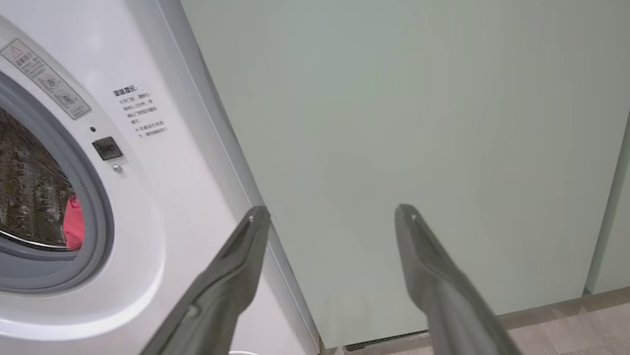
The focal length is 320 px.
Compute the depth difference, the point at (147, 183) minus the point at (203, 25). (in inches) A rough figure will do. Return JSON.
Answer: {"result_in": 3}
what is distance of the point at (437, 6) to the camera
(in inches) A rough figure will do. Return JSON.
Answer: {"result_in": 11}
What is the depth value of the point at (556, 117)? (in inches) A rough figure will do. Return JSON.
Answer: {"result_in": 13}
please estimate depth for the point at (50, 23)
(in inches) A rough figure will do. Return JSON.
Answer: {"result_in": 11}
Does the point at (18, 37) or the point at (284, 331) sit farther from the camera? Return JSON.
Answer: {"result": "point at (284, 331)"}
